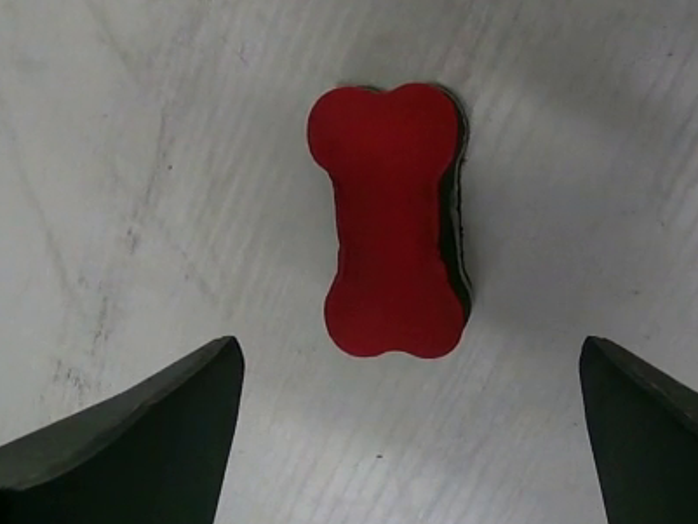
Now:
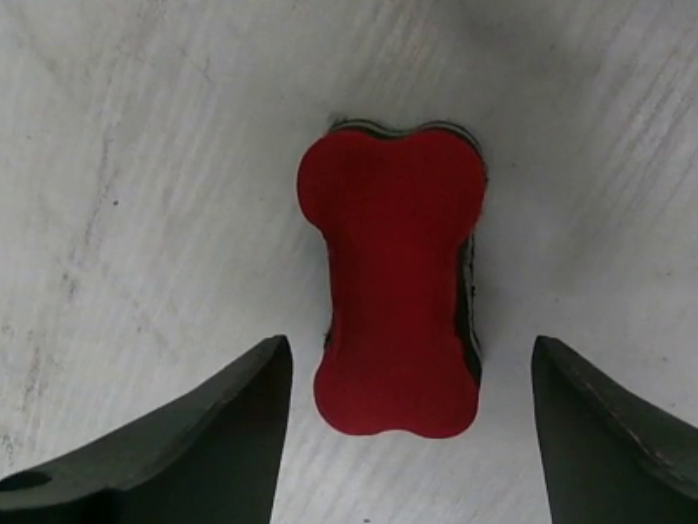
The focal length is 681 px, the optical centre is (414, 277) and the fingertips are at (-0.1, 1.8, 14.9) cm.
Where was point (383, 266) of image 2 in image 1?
[377, 199]
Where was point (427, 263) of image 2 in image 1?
[413, 195]
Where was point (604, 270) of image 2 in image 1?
[575, 211]
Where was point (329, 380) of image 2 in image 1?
[336, 306]
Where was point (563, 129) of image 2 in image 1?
[530, 87]
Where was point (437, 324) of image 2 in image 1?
[424, 250]
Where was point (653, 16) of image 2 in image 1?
out of view
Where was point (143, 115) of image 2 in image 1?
[193, 93]
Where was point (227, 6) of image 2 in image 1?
[257, 0]
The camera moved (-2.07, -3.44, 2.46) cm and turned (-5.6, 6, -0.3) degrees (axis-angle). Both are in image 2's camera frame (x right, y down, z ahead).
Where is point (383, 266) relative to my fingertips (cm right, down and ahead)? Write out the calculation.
In image 1: (377, 199)
Lens distortion: small
Corrected for the turn = (377, 199) rotated by (5.6, -6, 0.3) degrees = (304, 129)
Shift in y = 129 − 266 = -137 px
Pixels from centre = 129 − 277 = -148 px
Depth = (focal length × move down − pixels from centre × move ahead) / shift = (681 × (-3.44) − (-148) × 2.46) / (-137) = (-2342.64 − (-364.08)) / (-137) = -1978.56 / (-137) = 14.4 cm
Right of the camera = (x − centre x) × depth / focal length = (383 − 414) × 14.4 / 681 = -0.7 cm
Down from the camera = (y − centre y) × depth / focal length = (266 − 277) × 14.4 / 681 = -0.2 cm
Offset = (right, down, depth) − fingertips = (-0.7, -0.2, 14.4) − (-0.1, 1.8, 14.9) = (-0.6, -2.0, -0.5) cm
Between the fingers? maybe
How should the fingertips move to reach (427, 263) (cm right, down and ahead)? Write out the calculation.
In image 1: (413, 195)
Lens distortion: small
Corrected for the turn = (413, 195) rotated by (5.6, -6, 0.3) degrees = (341, 126)
Shift in y = 126 − 263 = -137 px
Pixels from centre = 126 − 277 = -151 px
Depth = (focal length × move down − pixels from centre × move ahead) / shift = (681 × (-3.44) − (-151) × 2.46) / (-137) = (-2342.64 − (-371.46)) / (-137) = -1971.18 / (-137) = 14.4 cm
Right of the camera = (x − centre x) × depth / focal length = (427 − 414) × 14.4 / 681 = 0.3 cm
Down from the camera = (y − centre y) × depth / focal length = (263 − 277) × 14.4 / 681 = -0.3 cm
Offset = (right, down, depth) − fingertips = (0.3, -0.3, 14.4) − (-0.1, 1.8, 14.9) = (0.4, -2.1, -0.5) cm
Between the fingers? maybe
